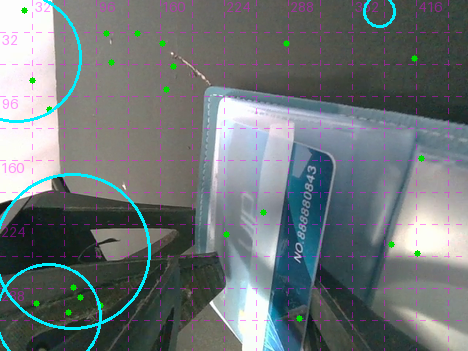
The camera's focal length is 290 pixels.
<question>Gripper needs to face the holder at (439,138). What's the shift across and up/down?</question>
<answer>4.6 cm to the right; 5.1 cm up</answer>
